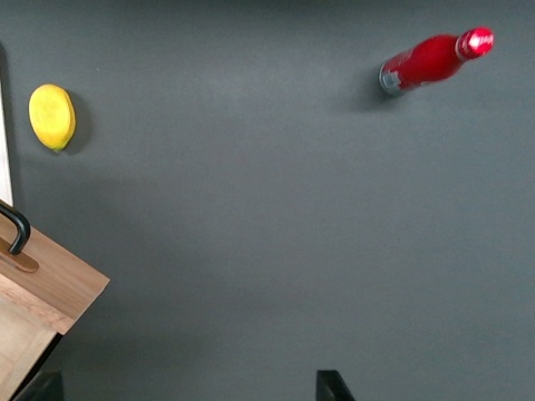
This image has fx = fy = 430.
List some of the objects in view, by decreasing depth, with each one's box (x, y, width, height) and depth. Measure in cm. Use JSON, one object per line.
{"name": "yellow lemon", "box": [29, 84, 47, 67], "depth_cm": 56.1}
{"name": "red bottle", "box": [379, 27, 115, 68], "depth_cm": 47.8}

